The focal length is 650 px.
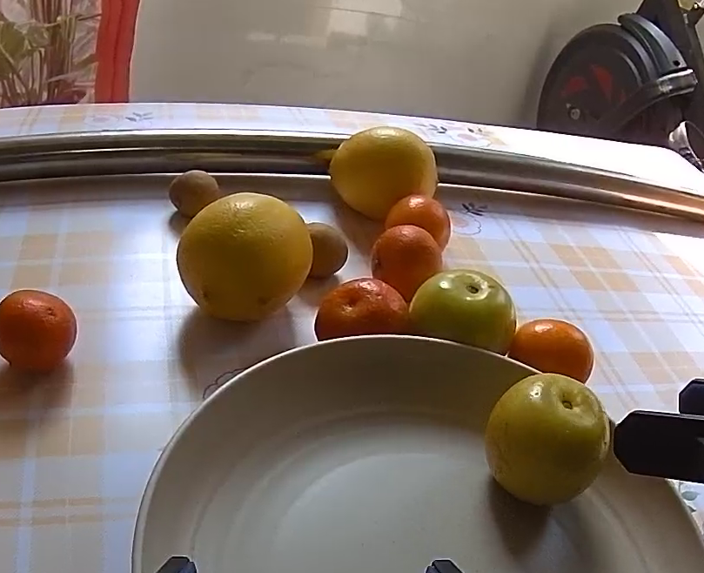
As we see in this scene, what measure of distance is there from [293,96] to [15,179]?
1237mm

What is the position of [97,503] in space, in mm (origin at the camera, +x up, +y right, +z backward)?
(-71, -87, -200)

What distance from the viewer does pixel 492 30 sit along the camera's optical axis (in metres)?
1.538

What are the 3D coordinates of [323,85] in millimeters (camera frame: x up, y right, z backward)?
(490, -63, -1533)

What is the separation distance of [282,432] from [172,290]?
0.109 m

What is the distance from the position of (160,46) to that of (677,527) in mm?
1388

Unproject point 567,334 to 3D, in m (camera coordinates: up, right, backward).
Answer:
(-0.019, 0.095, -0.277)

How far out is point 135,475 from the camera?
0.699 feet

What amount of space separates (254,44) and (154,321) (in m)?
1.278

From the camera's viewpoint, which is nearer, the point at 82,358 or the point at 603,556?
the point at 603,556

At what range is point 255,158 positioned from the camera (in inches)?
15.60

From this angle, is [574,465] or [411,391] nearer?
[574,465]

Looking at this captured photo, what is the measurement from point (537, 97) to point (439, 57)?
11.82 inches

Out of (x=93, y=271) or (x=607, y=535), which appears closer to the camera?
(x=607, y=535)

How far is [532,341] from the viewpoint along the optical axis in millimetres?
276

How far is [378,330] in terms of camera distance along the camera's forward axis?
0.265 m

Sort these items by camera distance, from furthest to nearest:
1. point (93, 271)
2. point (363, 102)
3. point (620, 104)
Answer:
1. point (363, 102)
2. point (620, 104)
3. point (93, 271)

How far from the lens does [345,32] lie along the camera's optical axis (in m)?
1.464

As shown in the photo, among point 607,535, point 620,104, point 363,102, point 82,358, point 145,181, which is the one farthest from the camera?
point 363,102

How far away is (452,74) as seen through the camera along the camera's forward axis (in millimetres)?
1595

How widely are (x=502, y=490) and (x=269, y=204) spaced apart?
5.97 inches

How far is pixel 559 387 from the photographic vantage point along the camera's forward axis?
0.221 meters

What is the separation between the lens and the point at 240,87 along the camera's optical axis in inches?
57.77
